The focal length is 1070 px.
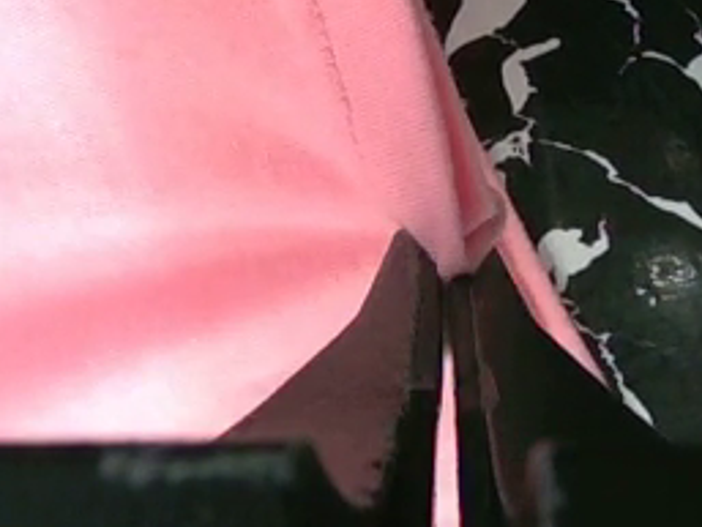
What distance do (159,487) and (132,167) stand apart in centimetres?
13.8

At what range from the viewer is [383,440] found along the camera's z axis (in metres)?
0.081

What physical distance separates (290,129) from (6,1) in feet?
0.151

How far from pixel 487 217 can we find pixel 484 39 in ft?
0.106

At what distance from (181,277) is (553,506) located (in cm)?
14.7

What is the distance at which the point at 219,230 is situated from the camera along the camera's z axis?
0.563 ft

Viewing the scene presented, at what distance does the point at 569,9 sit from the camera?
159 mm

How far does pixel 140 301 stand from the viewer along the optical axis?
0.182m

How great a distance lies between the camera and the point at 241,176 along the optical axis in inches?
6.53

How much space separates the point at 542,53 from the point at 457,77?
0.014 metres

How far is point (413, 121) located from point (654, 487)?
0.112 m

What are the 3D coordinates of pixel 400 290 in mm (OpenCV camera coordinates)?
(6, 3, 120)

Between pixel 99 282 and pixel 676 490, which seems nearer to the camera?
pixel 676 490

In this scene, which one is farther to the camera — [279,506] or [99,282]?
[99,282]

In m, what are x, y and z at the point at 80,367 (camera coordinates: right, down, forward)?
(-0.046, 0.017, 0.192)

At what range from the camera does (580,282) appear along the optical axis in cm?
18.4

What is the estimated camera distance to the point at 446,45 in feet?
0.542

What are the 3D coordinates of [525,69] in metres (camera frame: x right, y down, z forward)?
(0.028, -0.031, 0.165)

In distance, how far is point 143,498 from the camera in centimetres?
3.6

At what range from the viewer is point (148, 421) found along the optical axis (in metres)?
0.196
